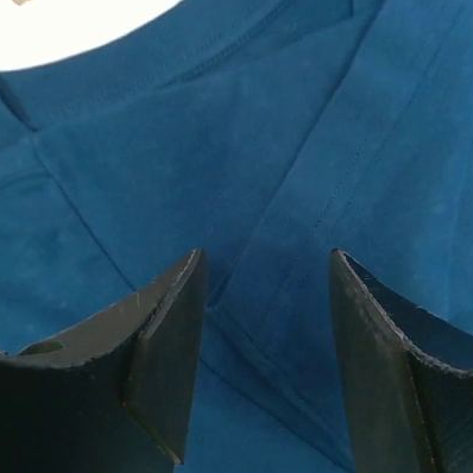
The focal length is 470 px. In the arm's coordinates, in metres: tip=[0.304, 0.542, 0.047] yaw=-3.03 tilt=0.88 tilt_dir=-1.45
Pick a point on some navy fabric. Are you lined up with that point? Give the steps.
Navy fabric: at (398, 90)
Where the gripper would land, going straight down: (266, 254)
Offset right in the image ≈ 0.049 m
Offset up in the image ≈ 0.060 m
Image right, in the arm's axes = (cos(yaw), sin(yaw)) = (cos(-3.03), sin(-3.03)) = (-0.994, -0.111)
Image up, in the arm's axes = (-sin(yaw), cos(yaw)) = (0.111, -0.994)
Move = offset right × image right + offset up × image up = 0.049 × (-0.994, -0.111) + 0.060 × (0.111, -0.994) = (-0.042, -0.065) m
Target = tip + move = (0.304, 0.542) + (-0.042, -0.065) = (0.262, 0.477) m
Distance to move = √((-0.042)² + (-0.065)²) = 0.077 m
Lined up (within 0.02 m)? 0.077 ≥ 0.02, so no
